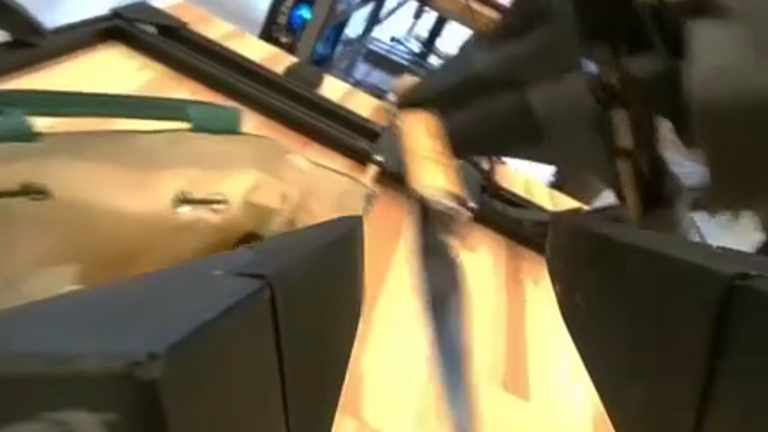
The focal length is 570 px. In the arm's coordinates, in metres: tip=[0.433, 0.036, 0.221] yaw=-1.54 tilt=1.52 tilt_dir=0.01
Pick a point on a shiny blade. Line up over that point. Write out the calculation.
Shiny blade: at (436, 220)
Spot straight below the gripper: below the picture
Offset right in the picture ≈ 0.012 m
Offset up in the picture ≈ 0.061 m
Picture right, in the arm's axes = (cos(yaw), sin(yaw)) = (cos(-1.54), sin(-1.54)) = (0.031, -1.000)
Picture up, in the arm's axes = (-sin(yaw), cos(yaw)) = (1.000, 0.031)
Move = offset right × picture right + offset up × picture up = 0.012 × (0.031, -1.000) + 0.061 × (1.000, 0.031) = (0.061, -0.010) m
Target = tip + move = (0.433, 0.036) + (0.061, -0.010) = (0.494, 0.026) m
Distance to move = √(0.061² + (-0.010)²) = 0.062 m
Lined up to begin with (within 0.02 m)? 0.062 ≥ 0.02, so no
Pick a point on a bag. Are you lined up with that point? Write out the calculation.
Bag: at (30, 216)
Spot straight below the gripper: below the picture
Offset right in the picture ≈ -0.122 m
Offset up in the picture ≈ 0.097 m
Picture right, in the arm's axes = (cos(yaw), sin(yaw)) = (cos(-1.54), sin(-1.54)) = (0.031, -1.000)
Picture up, in the arm's axes = (-sin(yaw), cos(yaw)) = (1.000, 0.031)
Move = offset right × picture right + offset up × picture up = -0.122 × (0.031, -1.000) + 0.097 × (1.000, 0.031) = (0.093, 0.125) m
Target = tip + move = (0.433, 0.036) + (0.093, 0.125) = (0.526, 0.161) m
Distance to move = √(0.093² + 0.125²) = 0.156 m
Lined up (within 0.02 m)? 0.156 ≥ 0.02, so no
